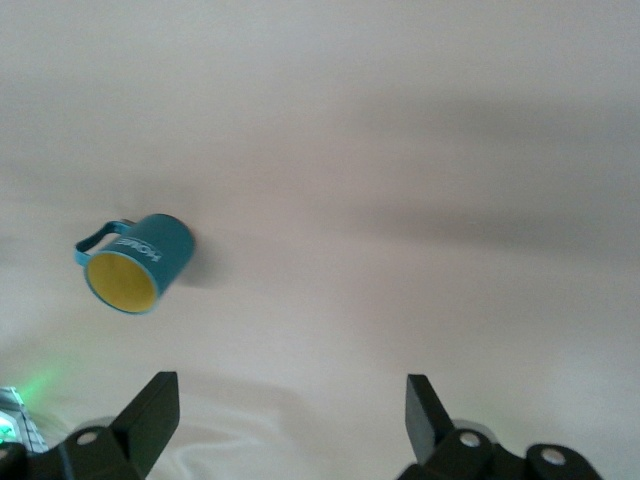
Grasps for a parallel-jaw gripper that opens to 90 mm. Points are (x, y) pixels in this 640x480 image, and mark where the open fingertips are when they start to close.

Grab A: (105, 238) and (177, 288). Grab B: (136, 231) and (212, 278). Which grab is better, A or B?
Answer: A

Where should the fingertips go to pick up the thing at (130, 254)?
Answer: [[101, 240], [168, 297]]

